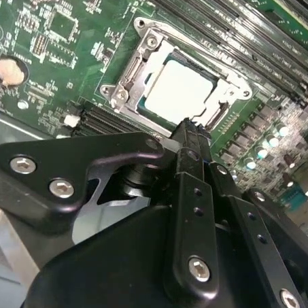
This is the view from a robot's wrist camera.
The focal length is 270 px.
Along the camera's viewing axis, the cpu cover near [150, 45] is 183 millimeters out.
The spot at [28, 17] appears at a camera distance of 186 millimeters.
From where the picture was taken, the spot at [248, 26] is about 177 millimeters away.
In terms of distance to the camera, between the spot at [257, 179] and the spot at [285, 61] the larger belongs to the spot at [257, 179].
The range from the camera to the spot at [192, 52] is 190 millimeters.
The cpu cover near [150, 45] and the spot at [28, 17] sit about 85 millimeters from each other.
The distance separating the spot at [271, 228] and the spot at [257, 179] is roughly 160 millimeters.
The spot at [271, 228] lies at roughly 101 millimeters from the camera.
